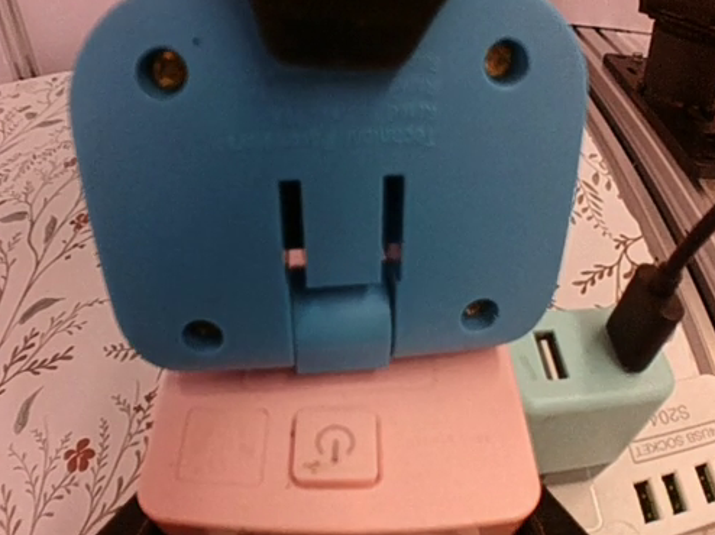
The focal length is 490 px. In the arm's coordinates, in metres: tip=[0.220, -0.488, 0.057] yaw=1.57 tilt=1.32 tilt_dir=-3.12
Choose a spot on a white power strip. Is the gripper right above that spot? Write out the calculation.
White power strip: at (692, 472)
Going straight down, the gripper lands at: (340, 484)
Gap right in the image ~ 0.098 m
Gap up in the image ~ -0.001 m
Image right, in the arm's axes = (cos(yaw), sin(yaw)) = (cos(1.57), sin(1.57)) = (0.001, 1.000)
Image up, in the arm's axes = (-sin(yaw), cos(yaw)) = (-1.000, 0.001)
Move = gap right * image right + gap up * image up = 0.098 * (0.001, 1.000) + (-0.001) * (-1.000, 0.001) = (0.001, 0.098) m
Target = tip + move = (0.220, -0.488) + (0.001, 0.098) = (0.221, -0.390) m
Length of the move = sqrt(0.001**2 + 0.098**2) = 0.098 m
Lined up (within 0.02 m)? 0.098 >= 0.02, so no
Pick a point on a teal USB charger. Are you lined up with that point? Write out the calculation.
Teal USB charger: at (589, 407)
Going straight down, the gripper lands at: (340, 484)
Gap right in the image ~ 0.050 m
Gap up in the image ~ 0.004 m
Image right, in the arm's axes = (cos(yaw), sin(yaw)) = (cos(1.57), sin(1.57)) = (0.001, 1.000)
Image up, in the arm's axes = (-sin(yaw), cos(yaw)) = (-1.000, 0.001)
Move = gap right * image right + gap up * image up = 0.050 * (0.001, 1.000) + 0.004 * (-1.000, 0.001) = (-0.004, 0.050) m
Target = tip + move = (0.220, -0.488) + (-0.004, 0.050) = (0.216, -0.438) m
Length of the move = sqrt((-0.004)**2 + 0.050**2) = 0.050 m
Lined up (within 0.02 m)? 0.050 >= 0.02, so no
